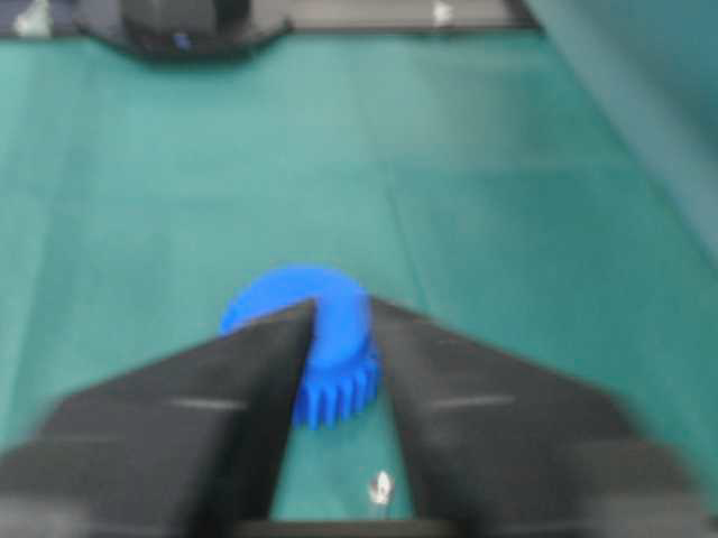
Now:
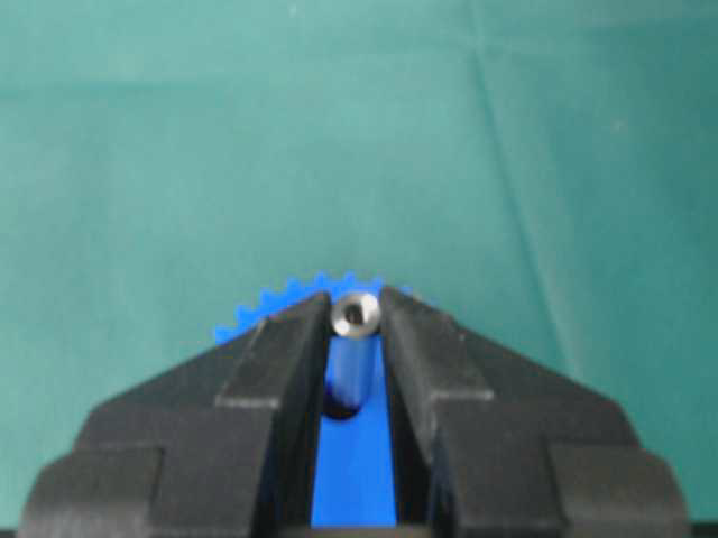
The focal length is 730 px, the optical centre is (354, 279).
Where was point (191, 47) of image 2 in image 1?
[231, 180]
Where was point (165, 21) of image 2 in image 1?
[217, 169]
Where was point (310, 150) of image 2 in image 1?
[295, 228]
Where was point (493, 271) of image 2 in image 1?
[395, 286]
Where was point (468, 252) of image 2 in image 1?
[382, 277]
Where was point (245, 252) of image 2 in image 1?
[256, 273]
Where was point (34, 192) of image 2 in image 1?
[140, 243]
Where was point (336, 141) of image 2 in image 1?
[310, 225]
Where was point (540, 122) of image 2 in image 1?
[426, 219]
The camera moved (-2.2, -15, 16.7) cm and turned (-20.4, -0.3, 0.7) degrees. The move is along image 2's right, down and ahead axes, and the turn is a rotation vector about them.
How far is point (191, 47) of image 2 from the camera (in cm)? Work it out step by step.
Match in image 1: (231, 180)
Lens distortion: small
With the camera's turn undone = (231, 180) rotated by (20.4, 0.3, -0.7) degrees = (217, -109)
Parallax in y = -109 − 47 = -156 px
Pixels from centre = -109 − 279 = -388 px
Depth = (focal length × move down − pixels from centre × move ahead) ÷ parallax = (730 × (-15) − (-388) × 16.7) ÷ (-156) = (-10950 − (-6479.6)) ÷ (-156) = -4470.4 ÷ (-156) = 28.7 cm
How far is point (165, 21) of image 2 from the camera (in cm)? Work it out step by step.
Match in image 1: (217, 169)
Lens distortion: small
With the camera's turn undone = (217, 169) rotated by (20.4, 0.3, -0.7) degrees = (200, -123)
Parallax in y = -123 − 21 = -144 px
Pixels from centre = -123 − 279 = -402 px
Depth = (focal length × move down − pixels from centre × move ahead) ÷ parallax = (730 × (-15) − (-402) × 16.7) ÷ (-144) = (-10950 − (-6713.4)) ÷ (-144) = -4236.6 ÷ (-144) = 29.4 cm
